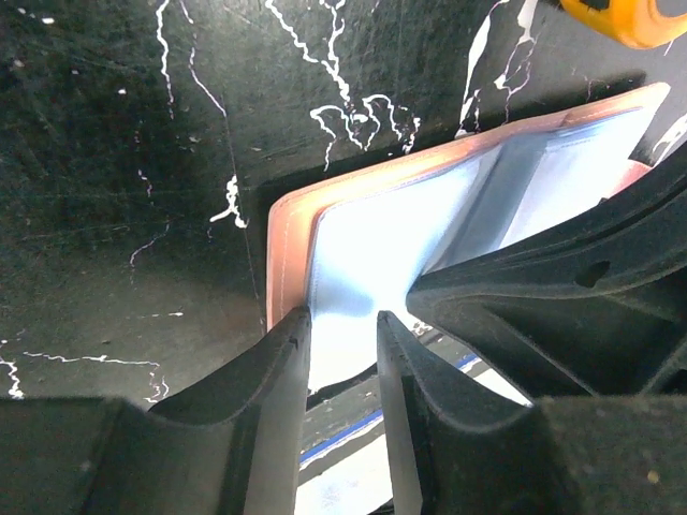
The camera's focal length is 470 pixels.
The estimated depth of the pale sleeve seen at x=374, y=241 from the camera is 5.3 inches.
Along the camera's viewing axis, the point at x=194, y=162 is 3.6 inches out.
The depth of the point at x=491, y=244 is 6.7 inches.
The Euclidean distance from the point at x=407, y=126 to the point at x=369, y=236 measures 1.3 inches.
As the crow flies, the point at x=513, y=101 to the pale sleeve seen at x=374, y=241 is 2.2 inches.
